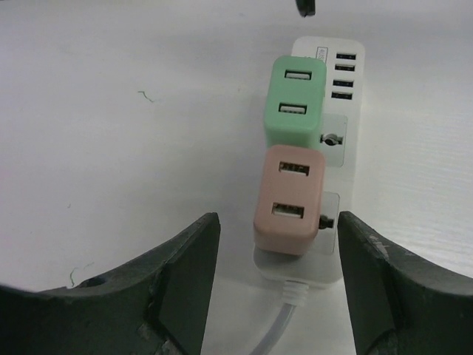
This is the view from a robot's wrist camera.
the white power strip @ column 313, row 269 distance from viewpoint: 16.0 centimeters.
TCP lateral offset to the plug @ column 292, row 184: Right 0.6 centimeters.
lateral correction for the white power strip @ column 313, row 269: Right 1.7 centimeters.
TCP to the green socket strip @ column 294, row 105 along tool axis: 3.6 centimeters.
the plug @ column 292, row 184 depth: 12.8 centimeters.
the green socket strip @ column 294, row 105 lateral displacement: Right 0.7 centimeters.
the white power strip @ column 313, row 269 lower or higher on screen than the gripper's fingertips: Lower.
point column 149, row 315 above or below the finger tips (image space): Below.
